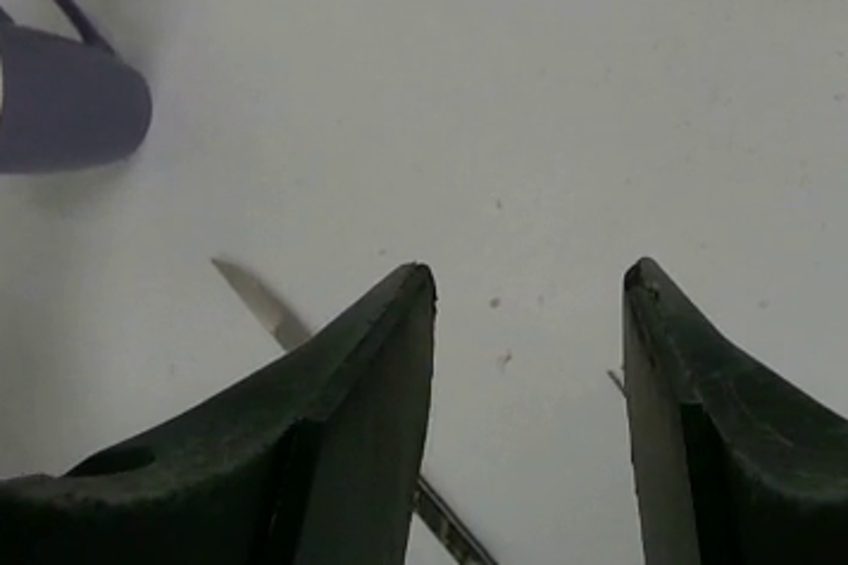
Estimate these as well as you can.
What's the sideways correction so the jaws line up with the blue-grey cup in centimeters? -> 27.6cm to the left
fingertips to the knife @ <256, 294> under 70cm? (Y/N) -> Y
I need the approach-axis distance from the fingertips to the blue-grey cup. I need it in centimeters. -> 25.2cm
